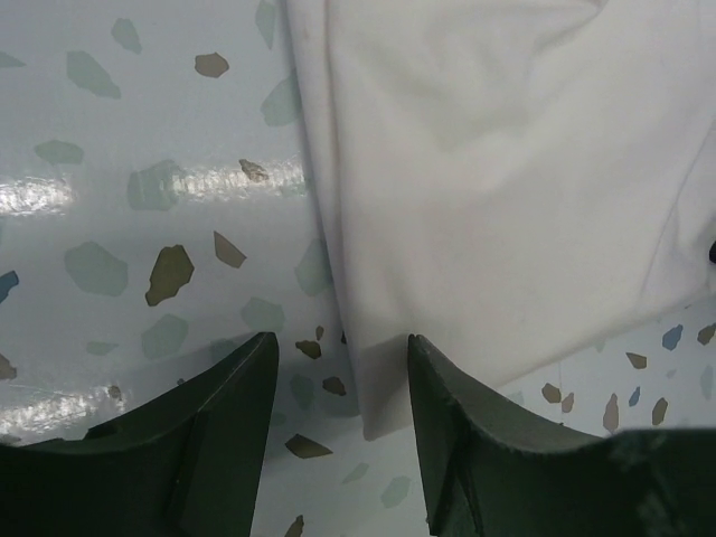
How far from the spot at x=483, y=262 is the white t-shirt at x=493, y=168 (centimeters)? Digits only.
3.7
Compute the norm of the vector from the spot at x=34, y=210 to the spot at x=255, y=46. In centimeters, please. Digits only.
8.4
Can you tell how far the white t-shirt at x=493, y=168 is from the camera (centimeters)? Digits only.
17.2
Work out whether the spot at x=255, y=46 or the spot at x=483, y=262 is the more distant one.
spot at x=483, y=262
